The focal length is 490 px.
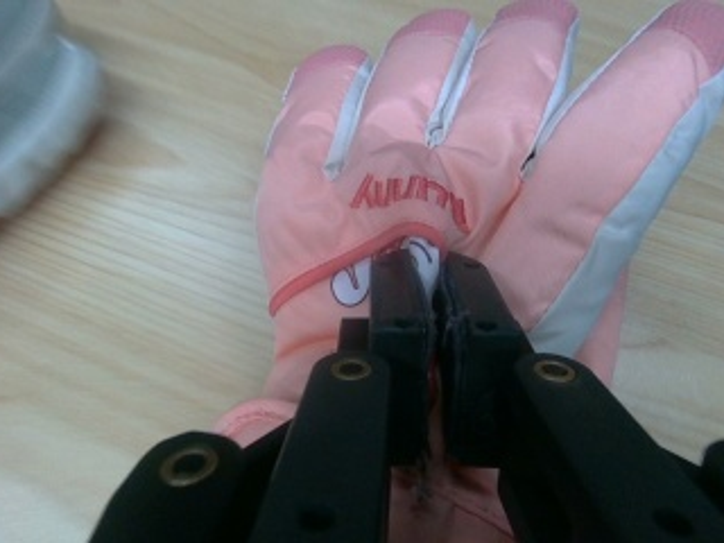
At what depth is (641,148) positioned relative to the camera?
108 mm

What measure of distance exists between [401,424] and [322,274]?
4.9cm

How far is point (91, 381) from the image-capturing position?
0.15 meters

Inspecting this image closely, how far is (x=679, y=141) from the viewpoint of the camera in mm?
109

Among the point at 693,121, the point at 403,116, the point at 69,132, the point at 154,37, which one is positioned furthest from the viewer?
the point at 154,37

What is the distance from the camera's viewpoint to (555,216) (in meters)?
0.11

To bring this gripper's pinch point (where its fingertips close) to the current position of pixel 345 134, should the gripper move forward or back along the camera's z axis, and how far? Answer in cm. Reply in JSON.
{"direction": "forward", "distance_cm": 3.0}

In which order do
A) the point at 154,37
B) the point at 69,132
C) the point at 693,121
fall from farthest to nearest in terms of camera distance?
the point at 154,37 > the point at 69,132 > the point at 693,121

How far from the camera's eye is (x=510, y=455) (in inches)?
2.97

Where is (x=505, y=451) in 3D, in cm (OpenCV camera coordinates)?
(2.3, 2.8, 7.7)

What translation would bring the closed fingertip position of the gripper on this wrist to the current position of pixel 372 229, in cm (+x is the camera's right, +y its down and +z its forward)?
(-0.9, -1.6, 0.4)

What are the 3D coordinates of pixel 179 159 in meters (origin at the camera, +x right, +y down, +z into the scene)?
(-0.067, -0.041, 0.183)

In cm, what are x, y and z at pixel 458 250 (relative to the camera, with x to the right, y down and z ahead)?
(2.4, -0.5, 12.1)

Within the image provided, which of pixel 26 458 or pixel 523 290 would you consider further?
pixel 26 458

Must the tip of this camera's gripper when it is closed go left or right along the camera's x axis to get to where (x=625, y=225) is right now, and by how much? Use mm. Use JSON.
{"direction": "right", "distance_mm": 48}

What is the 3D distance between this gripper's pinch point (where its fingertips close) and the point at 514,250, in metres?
0.03

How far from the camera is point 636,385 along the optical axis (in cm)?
15.4

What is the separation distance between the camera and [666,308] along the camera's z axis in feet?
0.54

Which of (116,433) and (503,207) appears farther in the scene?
(116,433)

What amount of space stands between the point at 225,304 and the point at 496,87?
0.347 ft

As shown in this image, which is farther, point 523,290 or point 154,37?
point 154,37

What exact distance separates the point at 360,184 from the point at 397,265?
0.03 metres

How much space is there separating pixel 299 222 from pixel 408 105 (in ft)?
0.15

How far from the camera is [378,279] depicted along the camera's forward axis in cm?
9.5

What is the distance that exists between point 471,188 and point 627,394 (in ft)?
0.29

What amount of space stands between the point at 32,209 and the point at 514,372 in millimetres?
173

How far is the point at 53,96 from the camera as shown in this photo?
158 millimetres
